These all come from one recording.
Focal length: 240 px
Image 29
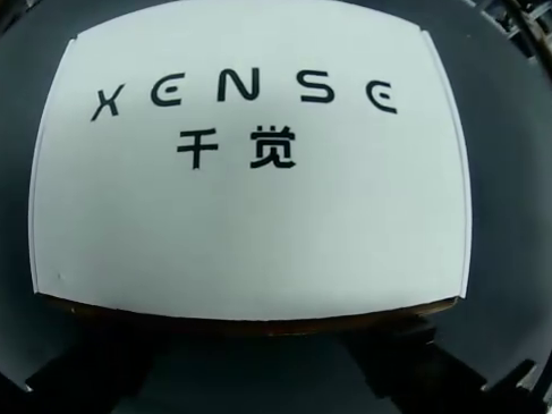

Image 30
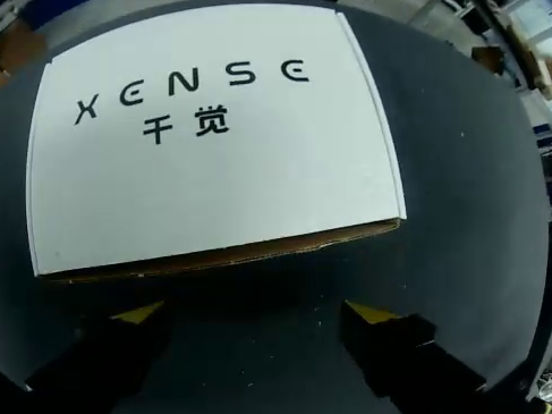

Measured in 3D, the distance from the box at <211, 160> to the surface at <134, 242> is 2.0 inches.
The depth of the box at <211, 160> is 4.1 inches.
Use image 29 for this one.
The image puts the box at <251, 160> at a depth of 3.1 inches.
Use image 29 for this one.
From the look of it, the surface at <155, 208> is 2.9 inches from the camera.
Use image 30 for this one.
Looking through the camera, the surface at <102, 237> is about 3.5 inches away.
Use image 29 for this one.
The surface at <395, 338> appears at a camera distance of 2.4 inches.
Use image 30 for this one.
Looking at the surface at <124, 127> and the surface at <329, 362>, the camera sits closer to the surface at <124, 127>.
